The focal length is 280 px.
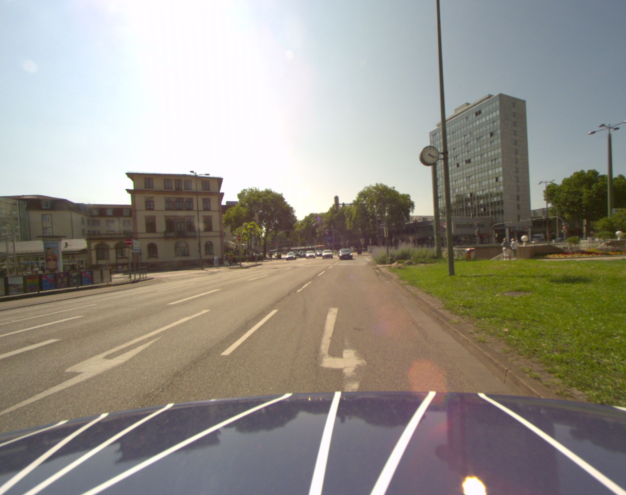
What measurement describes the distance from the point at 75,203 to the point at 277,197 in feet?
157

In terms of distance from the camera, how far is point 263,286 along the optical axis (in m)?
13.1

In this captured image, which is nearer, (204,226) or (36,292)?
(36,292)

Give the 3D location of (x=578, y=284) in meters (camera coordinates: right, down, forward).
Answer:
(6.63, 0.91, 6.30)

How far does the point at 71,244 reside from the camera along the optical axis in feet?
173

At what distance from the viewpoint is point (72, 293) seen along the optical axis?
56.1ft

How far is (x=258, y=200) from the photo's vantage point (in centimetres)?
7448

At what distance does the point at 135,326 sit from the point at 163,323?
0.57 meters

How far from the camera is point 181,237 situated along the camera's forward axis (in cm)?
5076

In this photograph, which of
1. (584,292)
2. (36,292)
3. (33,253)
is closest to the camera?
(584,292)

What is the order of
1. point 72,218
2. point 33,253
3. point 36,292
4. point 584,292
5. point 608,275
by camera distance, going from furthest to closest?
point 72,218, point 33,253, point 36,292, point 608,275, point 584,292

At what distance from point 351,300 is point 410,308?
78.4 inches

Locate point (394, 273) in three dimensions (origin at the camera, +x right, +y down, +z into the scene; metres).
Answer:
(4.51, 1.41, 14.79)

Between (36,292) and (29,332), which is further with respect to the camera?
(36,292)

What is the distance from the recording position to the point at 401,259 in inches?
871

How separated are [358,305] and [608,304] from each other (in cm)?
535

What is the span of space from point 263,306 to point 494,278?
297 inches

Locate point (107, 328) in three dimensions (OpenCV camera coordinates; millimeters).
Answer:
(-4651, 1855, 6867)

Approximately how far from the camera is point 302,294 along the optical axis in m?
10.1

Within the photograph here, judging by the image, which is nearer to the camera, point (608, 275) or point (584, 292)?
point (584, 292)

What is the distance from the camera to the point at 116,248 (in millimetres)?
48426

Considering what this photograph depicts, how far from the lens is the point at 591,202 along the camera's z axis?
71571 mm

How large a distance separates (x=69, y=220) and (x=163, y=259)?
3635 centimetres
